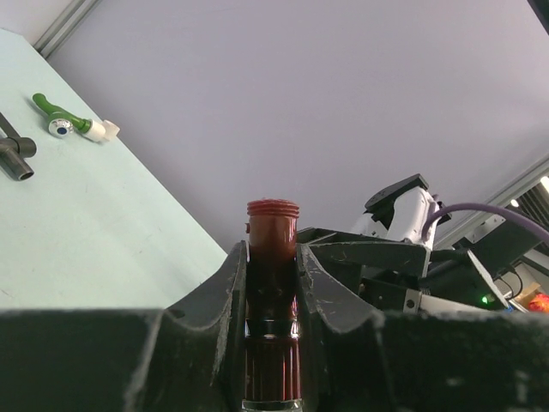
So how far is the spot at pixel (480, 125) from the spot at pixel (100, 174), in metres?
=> 0.863 m.
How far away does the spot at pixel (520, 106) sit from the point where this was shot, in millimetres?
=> 799 mm.
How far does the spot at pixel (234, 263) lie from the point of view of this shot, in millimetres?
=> 113 mm.
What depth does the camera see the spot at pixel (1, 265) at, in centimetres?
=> 35.2 cm.
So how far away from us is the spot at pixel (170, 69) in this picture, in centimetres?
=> 81.3 cm.
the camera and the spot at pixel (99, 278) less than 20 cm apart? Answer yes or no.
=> No.
